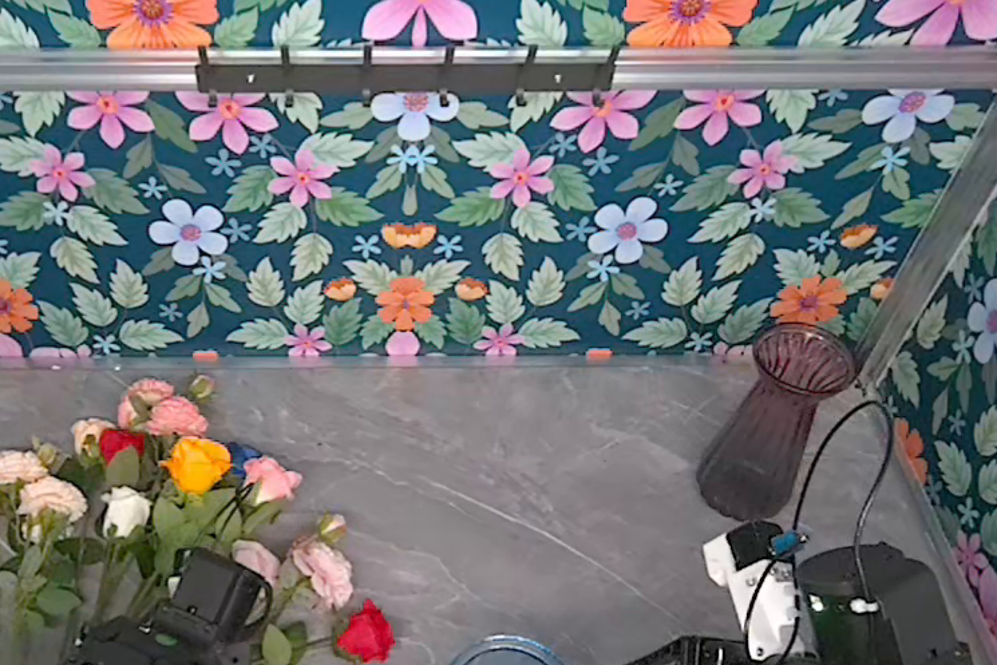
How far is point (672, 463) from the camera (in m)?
1.123
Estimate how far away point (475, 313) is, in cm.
121.0
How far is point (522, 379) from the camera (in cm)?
120.8
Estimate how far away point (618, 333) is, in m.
1.231
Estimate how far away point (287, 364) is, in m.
1.252
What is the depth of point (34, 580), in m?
0.985
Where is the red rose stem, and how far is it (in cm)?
(366, 637), 94.5 cm
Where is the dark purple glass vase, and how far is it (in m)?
(751, 468), 1.062 m
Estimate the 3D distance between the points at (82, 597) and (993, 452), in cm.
96.8
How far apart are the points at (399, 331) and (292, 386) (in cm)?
15.2
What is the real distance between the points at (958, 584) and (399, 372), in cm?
67.3
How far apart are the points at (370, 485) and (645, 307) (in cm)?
41.3
